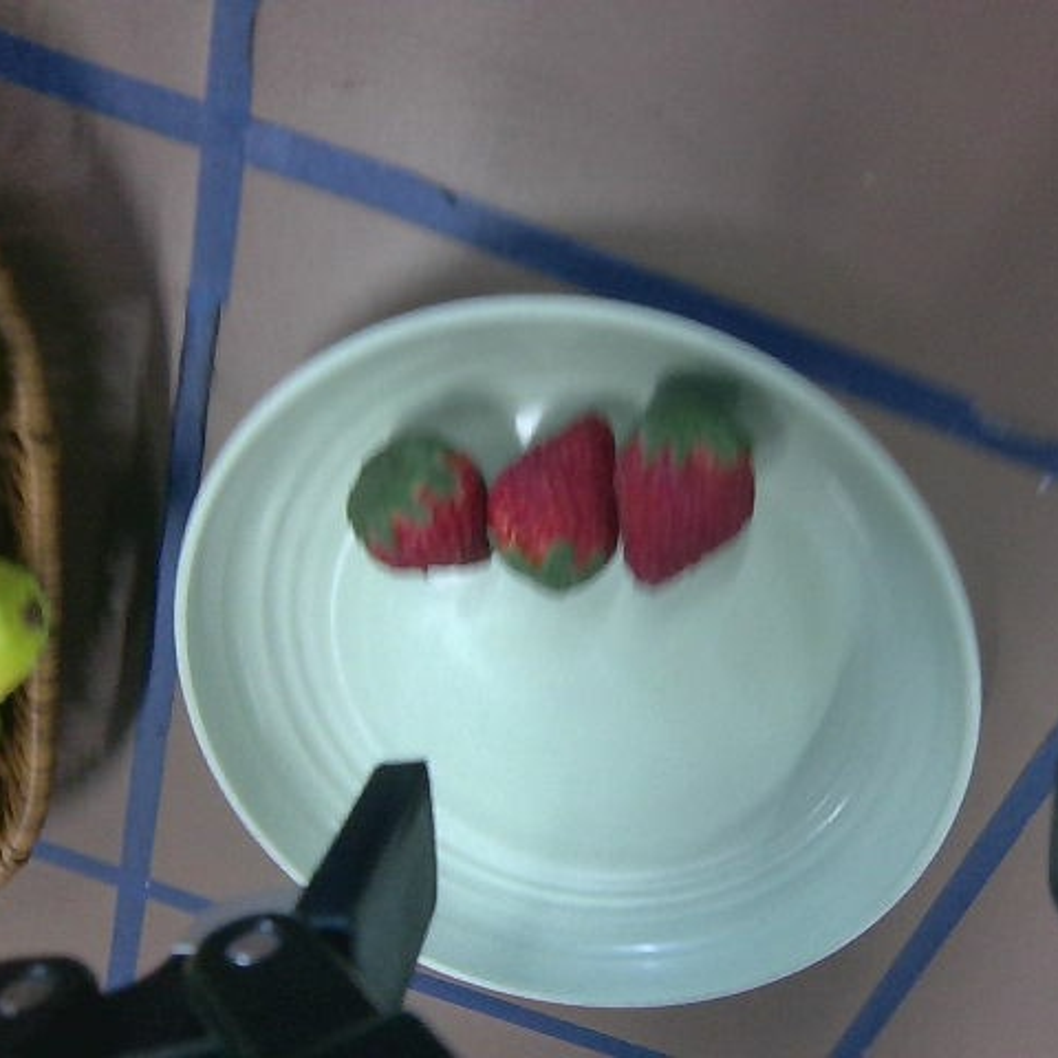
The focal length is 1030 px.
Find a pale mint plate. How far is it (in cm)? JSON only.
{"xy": [704, 772], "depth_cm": 27.5}
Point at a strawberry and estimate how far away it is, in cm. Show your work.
Position in the image: (552, 516)
Opposite edges: (549, 438), (554, 586)
Size in the image = √((554 - 549)² + (586 - 438)²) = 148 px
True size ≈ 3.2 cm
Depth = focal length × true size / size in the image = 1030 × 3.2 / 148 = 22.3 cm
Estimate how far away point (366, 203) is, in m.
0.22
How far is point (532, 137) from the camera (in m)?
0.21
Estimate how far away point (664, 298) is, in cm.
22.5
